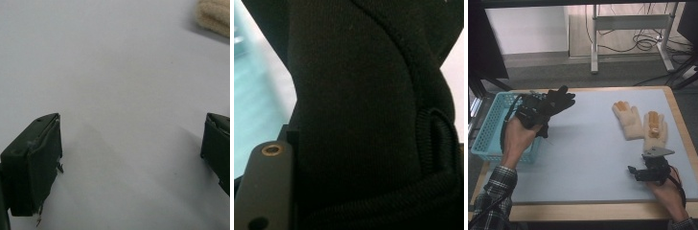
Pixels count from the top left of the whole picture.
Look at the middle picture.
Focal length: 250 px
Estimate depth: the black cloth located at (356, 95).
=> The camera is 7.0 centimetres from the black cloth located at (356, 95).
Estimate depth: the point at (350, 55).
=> The camera is 7.1 centimetres from the point at (350, 55).
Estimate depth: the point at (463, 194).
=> The camera is 6.8 centimetres from the point at (463, 194).
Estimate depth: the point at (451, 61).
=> The camera is 26.5 centimetres from the point at (451, 61).
